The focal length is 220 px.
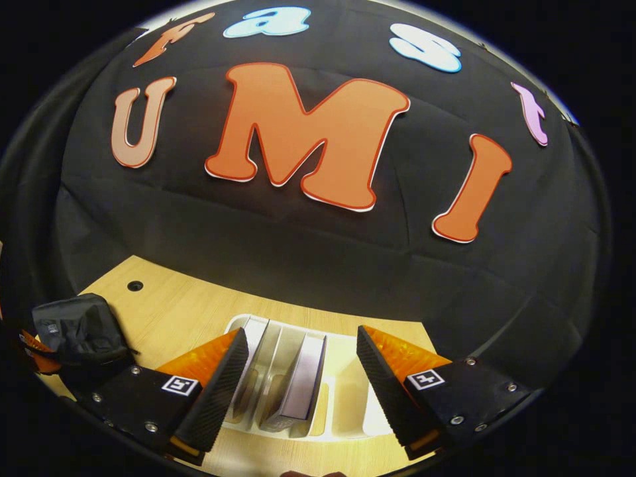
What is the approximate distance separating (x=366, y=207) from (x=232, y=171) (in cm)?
28.5

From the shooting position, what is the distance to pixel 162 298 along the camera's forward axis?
464 mm

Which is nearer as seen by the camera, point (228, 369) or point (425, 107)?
point (228, 369)

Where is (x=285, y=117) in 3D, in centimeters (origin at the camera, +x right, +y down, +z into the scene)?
(-5.3, -25.4, 33.1)

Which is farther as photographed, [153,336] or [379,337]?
[153,336]

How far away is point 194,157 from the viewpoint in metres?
0.38

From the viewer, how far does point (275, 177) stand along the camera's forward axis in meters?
0.40

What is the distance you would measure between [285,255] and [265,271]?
0.09 metres

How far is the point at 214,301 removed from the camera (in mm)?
532

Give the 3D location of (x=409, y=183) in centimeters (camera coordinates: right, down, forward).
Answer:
(18.6, -12.4, 38.5)

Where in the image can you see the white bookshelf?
[346, 403]

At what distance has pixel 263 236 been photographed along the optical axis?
0.48 m

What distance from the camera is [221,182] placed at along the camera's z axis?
40.9cm

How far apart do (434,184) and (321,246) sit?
0.29 m

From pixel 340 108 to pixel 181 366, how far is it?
0.44 metres

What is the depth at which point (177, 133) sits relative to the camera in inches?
13.53

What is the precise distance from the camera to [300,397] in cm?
15.7

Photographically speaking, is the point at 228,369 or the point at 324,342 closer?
the point at 228,369
